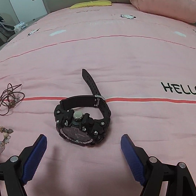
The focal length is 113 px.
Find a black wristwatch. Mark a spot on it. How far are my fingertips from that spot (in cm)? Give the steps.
Where the fingertips would meet: pixel (84, 140), depth ≈ 12.9 cm
Black wristwatch: pixel (83, 123), depth ≈ 10.6 cm
Ahead = object depth − fingertip depth = 10.6 − 12.9 = -2.3 cm
Right of the fingertips ≈ -0.2 cm
Down from the fingertips ≈ -2.3 cm
Total distance = √(ahead² + right² + down²) = √((-2.3)² + (-0.2)² + (-2.3)²) = 3.3 cm
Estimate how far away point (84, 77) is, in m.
0.188
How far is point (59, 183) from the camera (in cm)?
10.9
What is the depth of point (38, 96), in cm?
19.4
